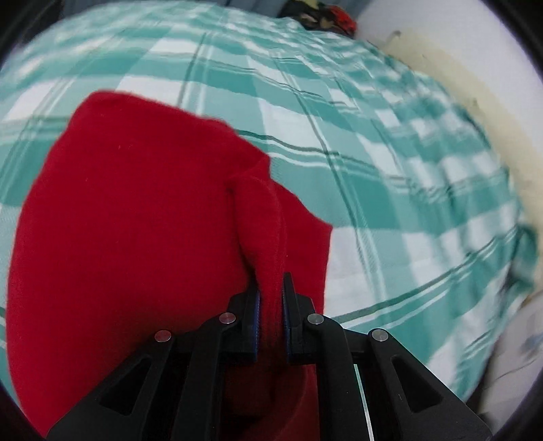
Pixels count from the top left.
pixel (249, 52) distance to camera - 32.5 cm
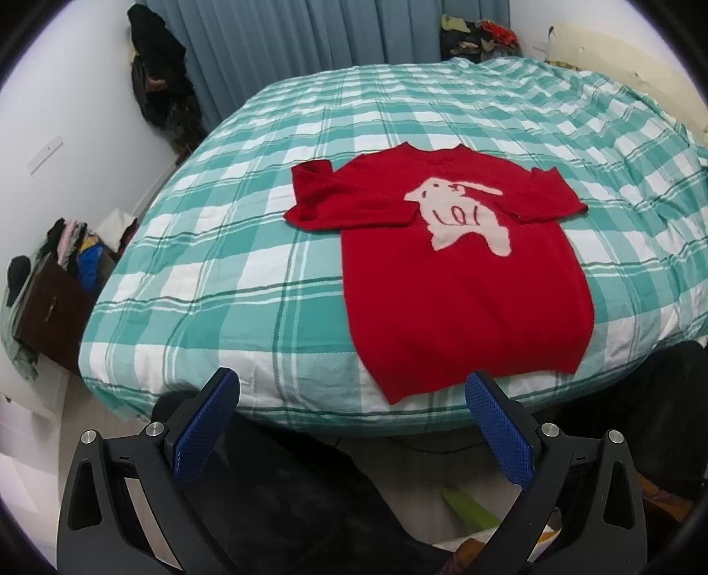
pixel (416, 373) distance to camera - 27.1 cm
